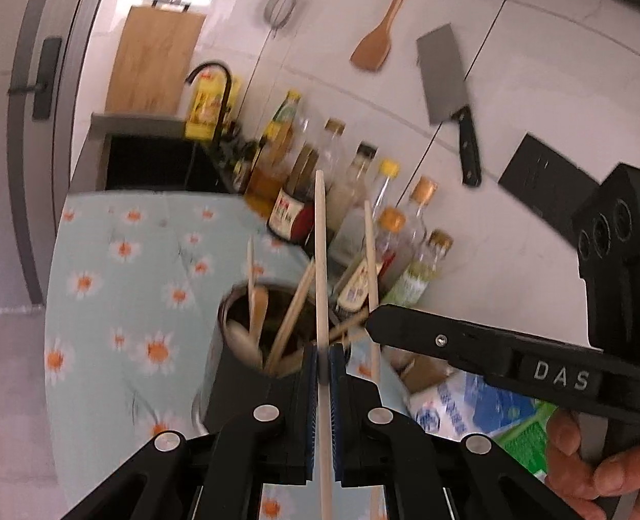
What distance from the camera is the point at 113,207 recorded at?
513 mm

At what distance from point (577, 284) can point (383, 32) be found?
571 millimetres

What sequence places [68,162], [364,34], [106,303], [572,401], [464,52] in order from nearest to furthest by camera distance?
[572,401]
[106,303]
[464,52]
[364,34]
[68,162]

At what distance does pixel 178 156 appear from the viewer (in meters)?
0.95

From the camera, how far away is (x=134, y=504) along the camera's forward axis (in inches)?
1.79

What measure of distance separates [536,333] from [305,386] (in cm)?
39.7

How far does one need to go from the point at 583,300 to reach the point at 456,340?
1.082ft

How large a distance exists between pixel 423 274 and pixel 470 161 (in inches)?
7.14

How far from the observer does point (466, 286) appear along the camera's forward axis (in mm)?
438

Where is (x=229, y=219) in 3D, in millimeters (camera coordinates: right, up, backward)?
(-188, 85, -637)

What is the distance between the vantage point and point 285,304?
0.921 ft

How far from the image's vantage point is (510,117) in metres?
0.36

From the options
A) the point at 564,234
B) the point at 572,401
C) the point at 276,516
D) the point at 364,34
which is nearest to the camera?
the point at 572,401

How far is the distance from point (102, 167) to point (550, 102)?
0.89 metres

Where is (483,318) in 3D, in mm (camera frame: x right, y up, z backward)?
(241, -84, -415)

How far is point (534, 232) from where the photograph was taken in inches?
13.82

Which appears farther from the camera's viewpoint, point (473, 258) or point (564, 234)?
point (473, 258)

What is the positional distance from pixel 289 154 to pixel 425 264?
0.38m

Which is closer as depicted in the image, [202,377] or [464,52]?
[202,377]

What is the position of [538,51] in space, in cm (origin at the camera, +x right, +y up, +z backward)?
(31.3, 31.0, -30.0)

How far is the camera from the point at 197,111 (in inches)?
35.98

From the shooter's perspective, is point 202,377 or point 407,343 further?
point 202,377

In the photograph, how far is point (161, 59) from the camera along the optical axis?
756mm
